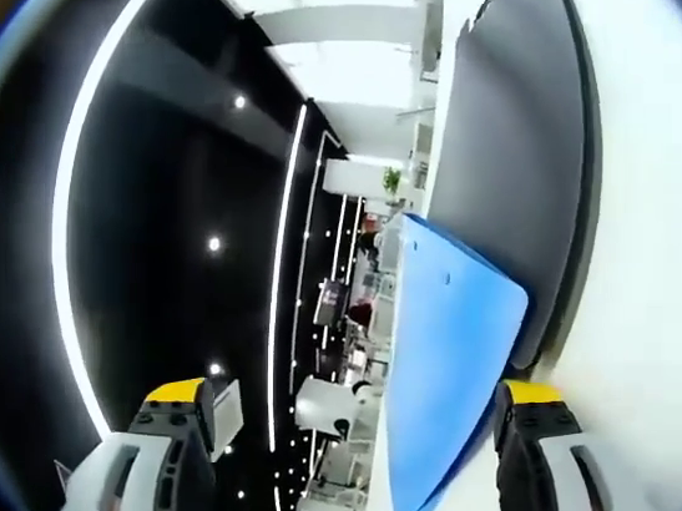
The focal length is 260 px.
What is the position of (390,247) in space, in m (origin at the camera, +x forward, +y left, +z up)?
(2.534, -0.484, 0.080)

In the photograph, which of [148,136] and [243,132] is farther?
[243,132]

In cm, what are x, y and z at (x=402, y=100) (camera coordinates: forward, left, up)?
(352.8, -91.8, 242.8)

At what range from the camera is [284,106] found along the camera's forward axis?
3.66 metres

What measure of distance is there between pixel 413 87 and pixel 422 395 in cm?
391.0

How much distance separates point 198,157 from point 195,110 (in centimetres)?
52.1

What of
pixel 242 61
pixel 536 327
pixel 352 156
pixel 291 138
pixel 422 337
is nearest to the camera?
pixel 536 327

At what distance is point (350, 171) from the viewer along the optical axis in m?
5.83

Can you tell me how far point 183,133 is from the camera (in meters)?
2.07

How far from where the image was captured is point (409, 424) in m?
0.23

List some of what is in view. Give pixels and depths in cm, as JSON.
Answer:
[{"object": "dark grey folder", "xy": [525, 151], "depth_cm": 11.5}]

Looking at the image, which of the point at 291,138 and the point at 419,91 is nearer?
the point at 419,91

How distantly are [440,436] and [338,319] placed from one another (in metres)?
3.27

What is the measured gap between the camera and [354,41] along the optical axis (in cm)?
226.5

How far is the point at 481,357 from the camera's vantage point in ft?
0.39

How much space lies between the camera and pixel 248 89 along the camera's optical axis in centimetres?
275.8

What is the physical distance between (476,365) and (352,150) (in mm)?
6487

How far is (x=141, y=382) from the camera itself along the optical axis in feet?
5.98
